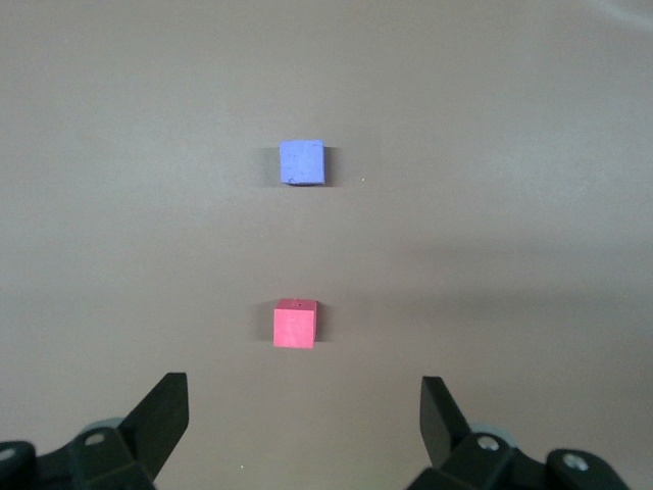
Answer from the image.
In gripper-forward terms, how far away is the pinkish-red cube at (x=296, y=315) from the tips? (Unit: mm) About 420 mm
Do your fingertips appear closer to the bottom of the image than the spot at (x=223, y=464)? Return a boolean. False
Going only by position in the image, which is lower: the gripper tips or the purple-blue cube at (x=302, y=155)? The gripper tips
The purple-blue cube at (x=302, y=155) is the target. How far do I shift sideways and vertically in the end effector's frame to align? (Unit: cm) Left by 3 cm; up by 16 cm
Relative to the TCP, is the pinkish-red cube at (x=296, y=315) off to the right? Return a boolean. False
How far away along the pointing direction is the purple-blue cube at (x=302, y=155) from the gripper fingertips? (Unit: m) About 0.41 m
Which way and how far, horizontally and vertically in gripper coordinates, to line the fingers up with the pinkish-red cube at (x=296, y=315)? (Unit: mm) Left by 40 mm; down by 74 mm
